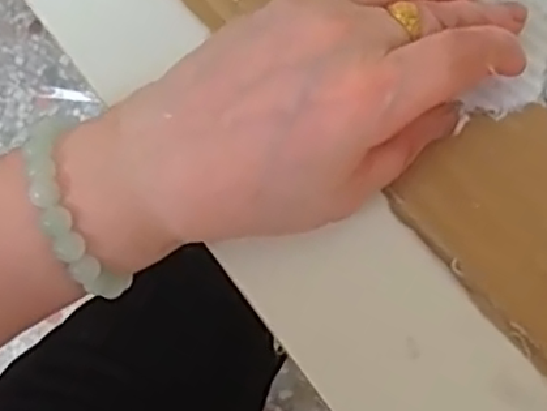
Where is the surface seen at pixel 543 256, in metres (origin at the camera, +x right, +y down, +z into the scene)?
(0.101, 0.019, 0.285)

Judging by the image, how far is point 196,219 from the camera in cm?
25.7

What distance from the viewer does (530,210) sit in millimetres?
290

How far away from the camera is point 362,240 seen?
0.966 feet

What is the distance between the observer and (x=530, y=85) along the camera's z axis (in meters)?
0.30

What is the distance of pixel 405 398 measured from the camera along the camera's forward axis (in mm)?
279

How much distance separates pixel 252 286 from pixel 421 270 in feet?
0.21

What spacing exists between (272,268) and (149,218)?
0.184 feet

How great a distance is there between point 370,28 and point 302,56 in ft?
0.08

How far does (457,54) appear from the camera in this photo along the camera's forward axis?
25.0cm

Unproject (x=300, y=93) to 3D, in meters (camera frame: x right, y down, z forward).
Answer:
(0.009, -0.035, 0.246)

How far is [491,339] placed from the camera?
0.922 feet

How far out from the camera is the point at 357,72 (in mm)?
246

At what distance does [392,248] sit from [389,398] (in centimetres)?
5.6

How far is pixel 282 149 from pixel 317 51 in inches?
1.30

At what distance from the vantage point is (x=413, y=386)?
0.918ft

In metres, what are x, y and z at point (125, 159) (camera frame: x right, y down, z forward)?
(-0.048, -0.014, 0.257)

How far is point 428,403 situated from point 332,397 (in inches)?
1.39
